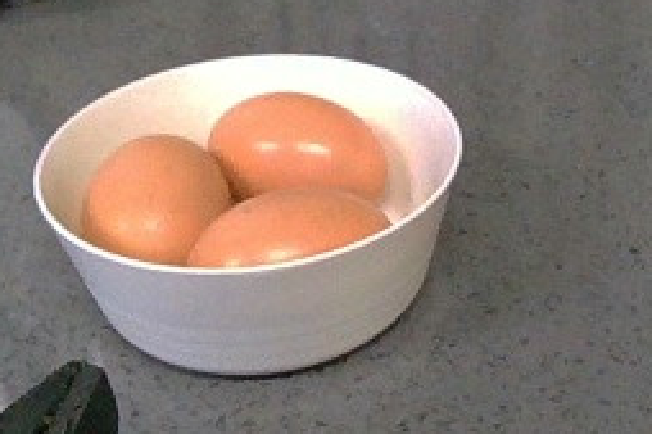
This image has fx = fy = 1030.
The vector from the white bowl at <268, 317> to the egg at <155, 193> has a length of 2.1 inches.
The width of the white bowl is 4.2 inches.
